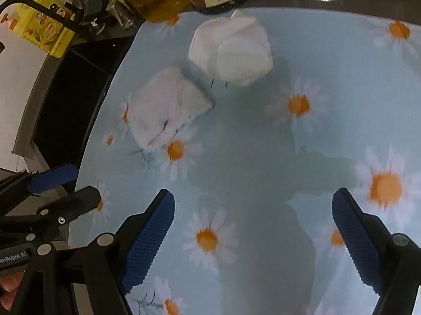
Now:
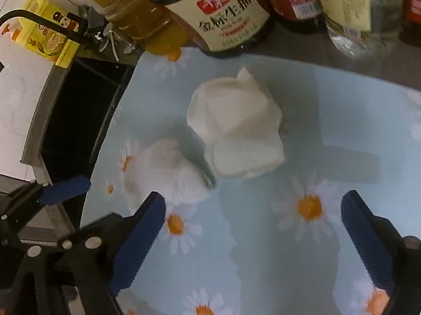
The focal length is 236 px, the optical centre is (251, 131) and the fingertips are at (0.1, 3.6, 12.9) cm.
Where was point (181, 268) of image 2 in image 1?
[181, 193]
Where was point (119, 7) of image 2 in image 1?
out of view
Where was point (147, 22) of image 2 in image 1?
out of view
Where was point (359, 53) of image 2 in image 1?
out of view
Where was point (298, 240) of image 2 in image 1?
[292, 134]
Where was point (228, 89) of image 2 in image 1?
[225, 20]
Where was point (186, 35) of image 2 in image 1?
[184, 1]
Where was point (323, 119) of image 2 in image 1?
[303, 43]
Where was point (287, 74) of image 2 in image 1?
[271, 17]
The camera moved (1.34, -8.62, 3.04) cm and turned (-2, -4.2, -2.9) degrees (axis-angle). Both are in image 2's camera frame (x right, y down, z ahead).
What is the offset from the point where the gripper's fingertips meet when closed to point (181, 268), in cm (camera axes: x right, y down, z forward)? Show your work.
In image 1: (181, 193)
Lens distortion: too large to triangulate
Estimated depth ≈ 20.0 cm
Right of the camera ≈ -7.0 cm
Down from the camera ≈ 13.6 cm
From the fingertips = (right, down, depth) - fingertips = (-7.0, 13.6, 20.0) - (0.1, 3.6, 12.9) = (-7.1, 10.0, 7.1) cm
If I closed now, would that point be between the fingertips? no
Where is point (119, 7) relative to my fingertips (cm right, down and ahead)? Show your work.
In image 1: out of view, so can't triangulate
Estimated depth ≈ 20.8 cm
Right of the camera ≈ -14.8 cm
Down from the camera ≈ -14.1 cm
From the fingertips = (right, down, depth) - fingertips = (-14.8, -14.1, 20.8) - (0.1, 3.6, 12.9) = (-14.9, -17.7, 7.9) cm
If I closed now, would that point be between the fingertips? no
